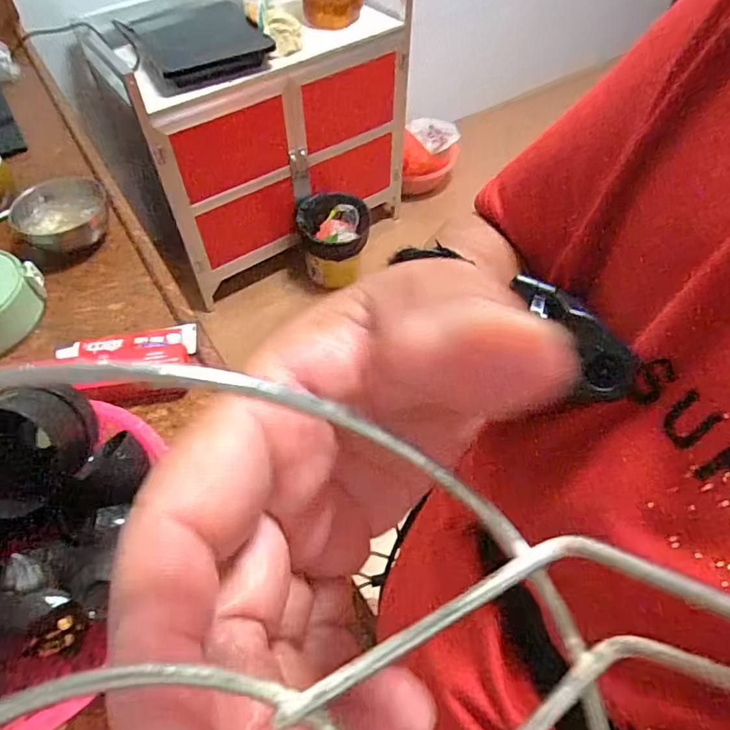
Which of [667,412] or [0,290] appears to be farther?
[0,290]

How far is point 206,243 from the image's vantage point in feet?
4.616

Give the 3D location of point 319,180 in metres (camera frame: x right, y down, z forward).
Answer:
(-0.136, -0.545, 1.481)

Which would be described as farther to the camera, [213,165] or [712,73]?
[213,165]

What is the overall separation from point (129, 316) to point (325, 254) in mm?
901

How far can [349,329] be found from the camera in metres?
0.113

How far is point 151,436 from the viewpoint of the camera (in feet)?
1.446

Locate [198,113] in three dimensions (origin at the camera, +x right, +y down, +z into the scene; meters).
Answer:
(-0.390, -0.585, 1.144)

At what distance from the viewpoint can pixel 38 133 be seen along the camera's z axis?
1101 millimetres

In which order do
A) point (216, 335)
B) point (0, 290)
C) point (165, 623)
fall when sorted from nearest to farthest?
1. point (165, 623)
2. point (0, 290)
3. point (216, 335)

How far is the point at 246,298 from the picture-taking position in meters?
1.616

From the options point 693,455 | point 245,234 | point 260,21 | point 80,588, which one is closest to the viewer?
point 693,455

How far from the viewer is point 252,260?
1524 millimetres

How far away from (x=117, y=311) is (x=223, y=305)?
0.967 meters

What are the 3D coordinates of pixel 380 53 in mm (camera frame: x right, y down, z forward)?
(37, -819, 1317)

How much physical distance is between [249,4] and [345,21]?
24.8 centimetres

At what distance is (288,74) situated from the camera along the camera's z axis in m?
1.181

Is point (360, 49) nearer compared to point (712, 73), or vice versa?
point (712, 73)

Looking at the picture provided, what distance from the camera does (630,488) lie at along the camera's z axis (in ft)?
0.582

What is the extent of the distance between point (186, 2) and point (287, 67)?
13.53 inches

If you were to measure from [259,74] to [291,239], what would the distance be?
49.7 centimetres

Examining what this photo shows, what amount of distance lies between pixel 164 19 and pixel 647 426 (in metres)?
1.525

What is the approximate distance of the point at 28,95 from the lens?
3.362 ft
